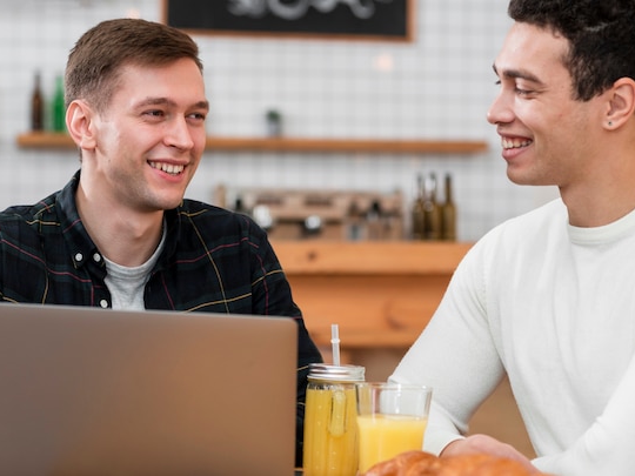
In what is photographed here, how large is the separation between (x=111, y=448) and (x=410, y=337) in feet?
8.41

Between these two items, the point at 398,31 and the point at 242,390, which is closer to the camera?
the point at 242,390

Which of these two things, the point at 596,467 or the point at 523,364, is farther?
the point at 523,364

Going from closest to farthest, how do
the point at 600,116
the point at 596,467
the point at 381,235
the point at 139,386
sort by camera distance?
the point at 139,386 → the point at 596,467 → the point at 600,116 → the point at 381,235

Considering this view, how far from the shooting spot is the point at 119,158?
177 centimetres

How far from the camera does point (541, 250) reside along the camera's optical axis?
1.59 m

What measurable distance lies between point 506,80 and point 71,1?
137 inches

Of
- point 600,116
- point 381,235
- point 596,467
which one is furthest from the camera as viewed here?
point 381,235

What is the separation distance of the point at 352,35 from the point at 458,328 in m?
3.20

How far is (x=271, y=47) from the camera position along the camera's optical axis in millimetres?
4627

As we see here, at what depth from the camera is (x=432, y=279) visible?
365 cm

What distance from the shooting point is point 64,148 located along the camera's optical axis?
4.55 meters

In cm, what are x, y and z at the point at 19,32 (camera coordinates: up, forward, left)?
(95, 453, 138)

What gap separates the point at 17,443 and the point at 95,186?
818 mm

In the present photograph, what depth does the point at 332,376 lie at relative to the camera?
126cm

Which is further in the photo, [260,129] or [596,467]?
[260,129]

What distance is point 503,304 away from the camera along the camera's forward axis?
1577mm

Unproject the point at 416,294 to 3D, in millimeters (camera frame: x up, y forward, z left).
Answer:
(-210, 3624, -370)

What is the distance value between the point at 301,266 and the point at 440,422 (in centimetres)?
207

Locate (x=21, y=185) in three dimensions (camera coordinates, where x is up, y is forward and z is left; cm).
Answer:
(25, 456, 137)

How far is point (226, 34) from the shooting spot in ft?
15.0

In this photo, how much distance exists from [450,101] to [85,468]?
384 centimetres

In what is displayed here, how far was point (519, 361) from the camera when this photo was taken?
5.03 ft
